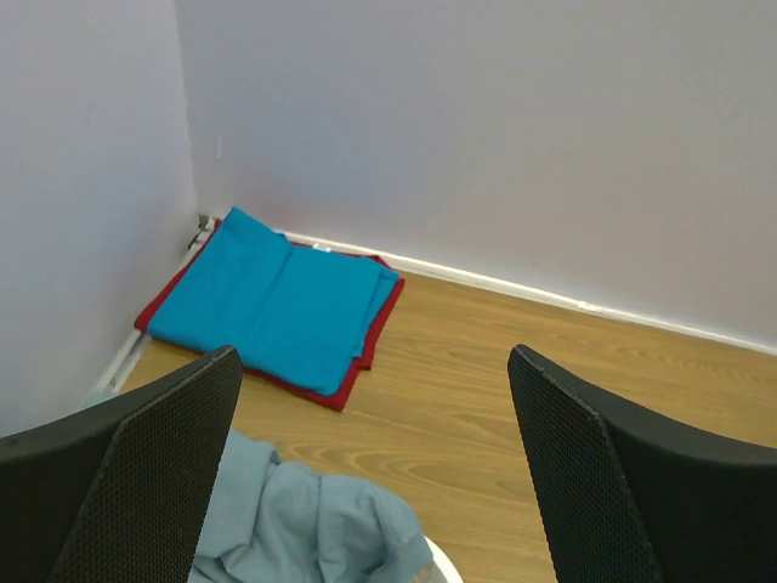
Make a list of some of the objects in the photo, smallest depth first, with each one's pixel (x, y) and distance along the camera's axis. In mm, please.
gray-blue cloth: [268, 519]; 347 mm
teal folded cloth: [300, 316]; 572 mm

